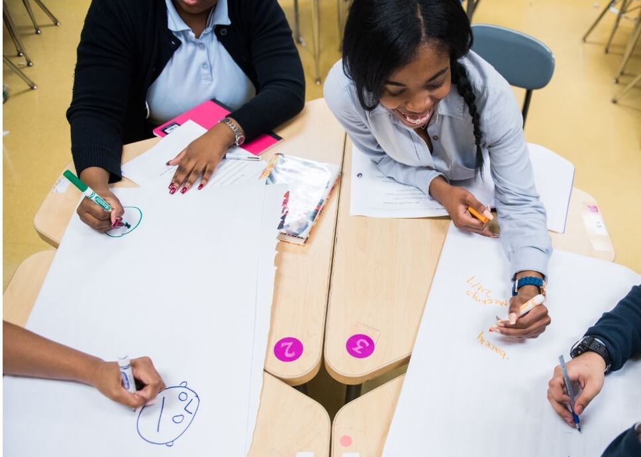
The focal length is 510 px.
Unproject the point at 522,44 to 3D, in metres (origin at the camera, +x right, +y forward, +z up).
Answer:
(0.60, 1.51, 0.55)

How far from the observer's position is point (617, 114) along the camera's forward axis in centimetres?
268

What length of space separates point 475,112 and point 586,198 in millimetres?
374

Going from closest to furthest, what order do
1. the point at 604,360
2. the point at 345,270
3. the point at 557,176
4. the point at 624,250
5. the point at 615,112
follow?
the point at 604,360
the point at 345,270
the point at 557,176
the point at 624,250
the point at 615,112

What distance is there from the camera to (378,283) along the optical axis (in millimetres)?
1000

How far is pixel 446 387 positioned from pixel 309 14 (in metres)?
3.11

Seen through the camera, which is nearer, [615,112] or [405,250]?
[405,250]

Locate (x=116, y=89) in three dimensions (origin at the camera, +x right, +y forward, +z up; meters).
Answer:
(-0.54, 1.34, 0.37)

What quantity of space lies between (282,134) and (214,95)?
0.29 meters

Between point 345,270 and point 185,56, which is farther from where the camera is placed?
point 185,56

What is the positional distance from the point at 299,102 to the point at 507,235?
2.22 ft

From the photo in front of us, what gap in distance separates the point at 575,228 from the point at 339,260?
1.74 feet

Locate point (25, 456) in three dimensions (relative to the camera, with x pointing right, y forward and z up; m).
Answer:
(-0.45, 0.78, -0.35)

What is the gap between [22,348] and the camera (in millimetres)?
845

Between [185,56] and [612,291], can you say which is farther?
[185,56]

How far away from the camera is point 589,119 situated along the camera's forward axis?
2656 mm

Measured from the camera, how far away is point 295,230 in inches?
42.9

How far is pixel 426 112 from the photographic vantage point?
1.02 metres

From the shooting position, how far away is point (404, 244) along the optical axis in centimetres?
107

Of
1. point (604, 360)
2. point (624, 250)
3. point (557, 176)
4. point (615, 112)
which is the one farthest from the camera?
point (615, 112)

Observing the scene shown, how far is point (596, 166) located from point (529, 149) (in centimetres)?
138

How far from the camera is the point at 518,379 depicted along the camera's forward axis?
841 millimetres

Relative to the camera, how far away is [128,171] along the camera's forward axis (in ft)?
4.10
